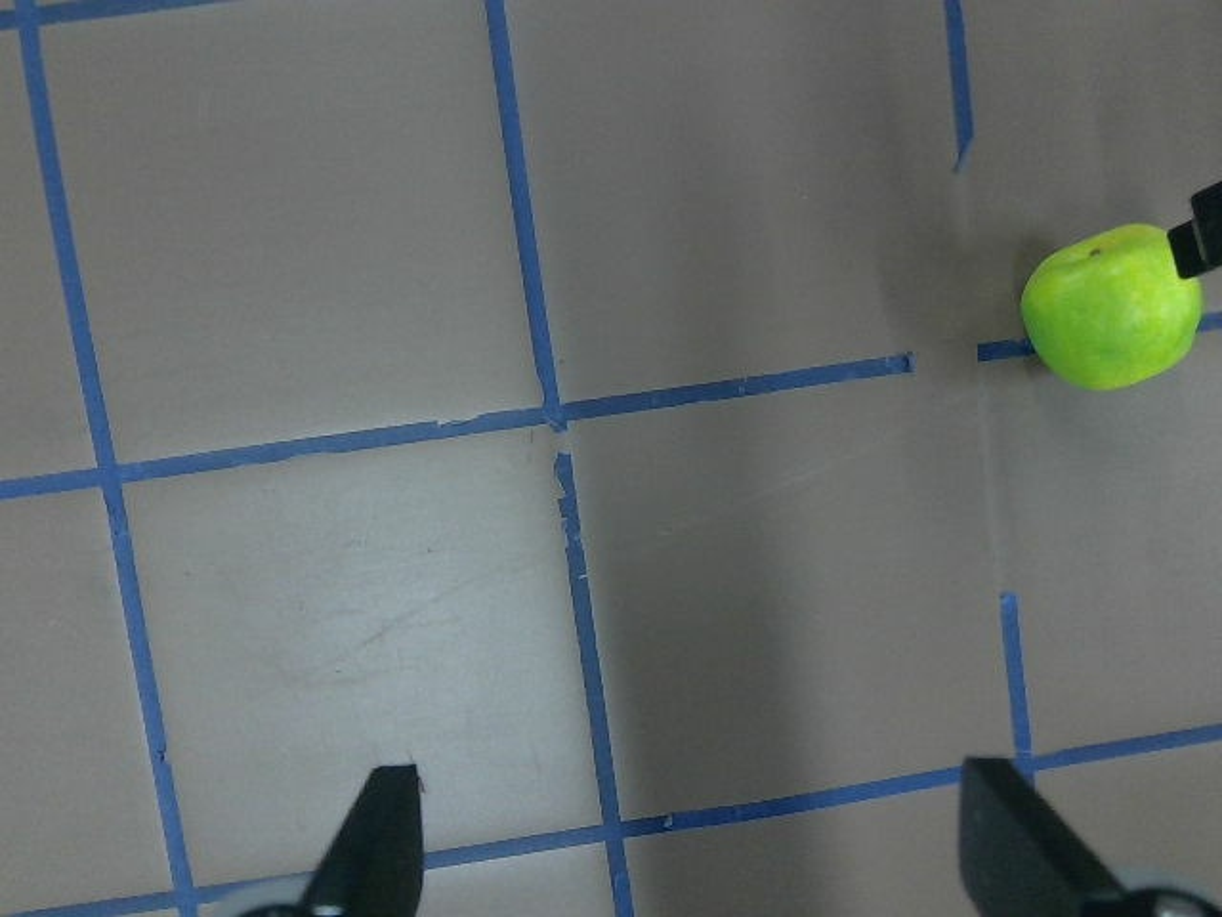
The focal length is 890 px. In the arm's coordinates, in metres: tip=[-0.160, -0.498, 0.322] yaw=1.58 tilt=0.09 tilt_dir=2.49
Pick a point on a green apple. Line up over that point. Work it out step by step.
Green apple: at (1110, 310)
Going straight down, the gripper lands at: (609, 543)
Error right in the image ≈ 0.239 m
Error up in the image ≈ 0.117 m
Image right, in the arm's axes = (cos(yaw), sin(yaw)) = (cos(1.58), sin(1.58)) = (-0.009, 1.000)
Image up, in the arm's axes = (-sin(yaw), cos(yaw)) = (-1.000, -0.009)
Move = error right × image right + error up × image up = 0.239 × (-0.009, 1.000) + 0.117 × (-1.000, -0.009) = (-0.119, 0.238) m
Target = tip + move = (-0.160, -0.498) + (-0.119, 0.238) = (-0.279, -0.260) m
Length of the move = √((-0.119)² + 0.238²) = 0.266 m
Lined up already (within 0.02 m)? 0.266 ≥ 0.02, so no
